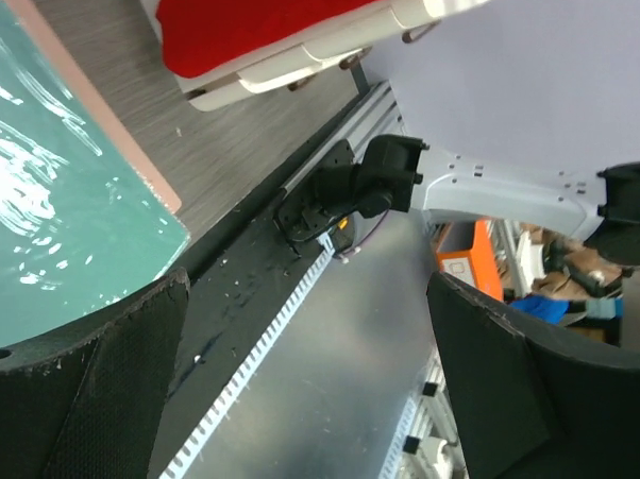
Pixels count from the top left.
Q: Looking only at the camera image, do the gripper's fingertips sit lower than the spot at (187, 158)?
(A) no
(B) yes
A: (B)
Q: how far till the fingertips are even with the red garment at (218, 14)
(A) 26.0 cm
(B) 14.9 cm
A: (A)
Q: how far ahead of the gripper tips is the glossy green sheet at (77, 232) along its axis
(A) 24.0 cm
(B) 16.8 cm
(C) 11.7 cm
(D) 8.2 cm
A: (C)
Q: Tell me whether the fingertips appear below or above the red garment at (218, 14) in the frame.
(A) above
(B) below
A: (B)
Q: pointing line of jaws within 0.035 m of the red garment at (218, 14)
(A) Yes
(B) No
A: (B)
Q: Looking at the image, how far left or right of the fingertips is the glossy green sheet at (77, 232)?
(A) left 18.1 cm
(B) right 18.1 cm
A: (A)
